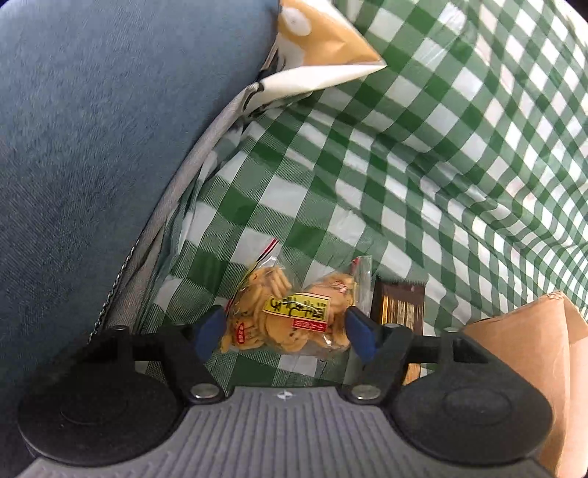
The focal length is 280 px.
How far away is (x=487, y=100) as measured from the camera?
232mm

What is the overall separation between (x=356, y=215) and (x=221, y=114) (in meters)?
0.153

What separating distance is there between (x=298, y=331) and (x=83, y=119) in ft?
0.437

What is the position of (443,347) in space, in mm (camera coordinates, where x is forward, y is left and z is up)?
(77, -53, -34)

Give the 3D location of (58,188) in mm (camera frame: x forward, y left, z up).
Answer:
(61, 70, 18)

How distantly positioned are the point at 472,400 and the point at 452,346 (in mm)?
31

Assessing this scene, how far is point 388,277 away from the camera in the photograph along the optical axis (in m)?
0.236

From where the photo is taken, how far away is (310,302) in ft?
0.463

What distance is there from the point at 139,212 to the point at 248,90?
102 millimetres

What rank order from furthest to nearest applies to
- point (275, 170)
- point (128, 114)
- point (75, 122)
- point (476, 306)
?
point (476, 306) → point (275, 170) → point (128, 114) → point (75, 122)

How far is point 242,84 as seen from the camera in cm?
16.9

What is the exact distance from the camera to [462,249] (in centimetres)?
32.2

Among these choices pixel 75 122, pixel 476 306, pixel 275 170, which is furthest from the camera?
pixel 476 306

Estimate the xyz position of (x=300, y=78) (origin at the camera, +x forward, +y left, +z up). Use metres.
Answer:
(0.170, -0.010, 0.120)

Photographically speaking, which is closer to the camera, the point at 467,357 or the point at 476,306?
the point at 467,357

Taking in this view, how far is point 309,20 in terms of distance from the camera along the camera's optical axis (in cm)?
16.6

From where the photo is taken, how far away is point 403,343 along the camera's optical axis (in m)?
0.084

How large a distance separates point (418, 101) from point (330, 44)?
5.59 inches

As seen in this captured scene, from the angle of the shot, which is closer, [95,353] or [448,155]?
[95,353]

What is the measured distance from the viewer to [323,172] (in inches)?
10.85

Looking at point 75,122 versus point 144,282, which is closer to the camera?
point 75,122

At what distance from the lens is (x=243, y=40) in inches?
5.88

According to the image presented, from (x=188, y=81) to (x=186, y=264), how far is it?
11.8 cm
